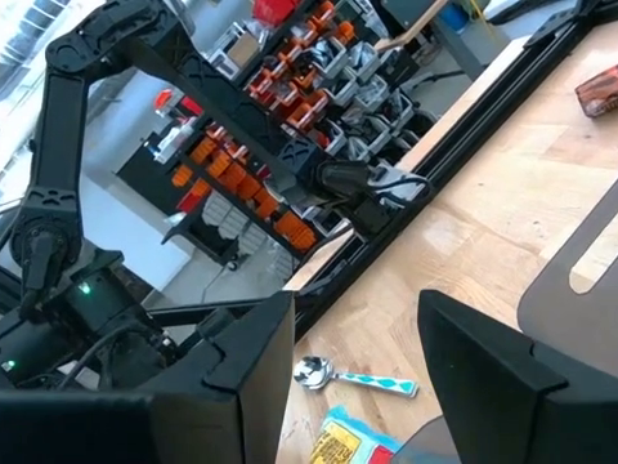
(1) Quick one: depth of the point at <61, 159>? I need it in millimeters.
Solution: 403
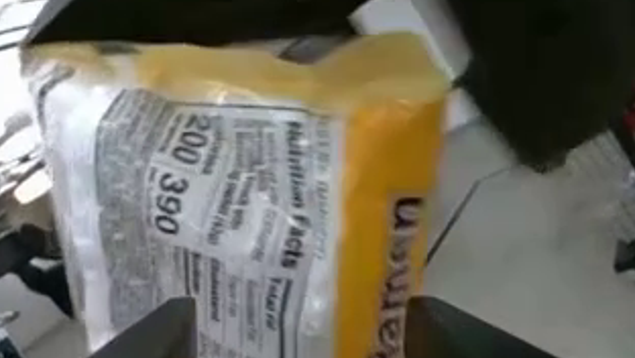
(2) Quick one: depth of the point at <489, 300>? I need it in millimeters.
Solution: 3035
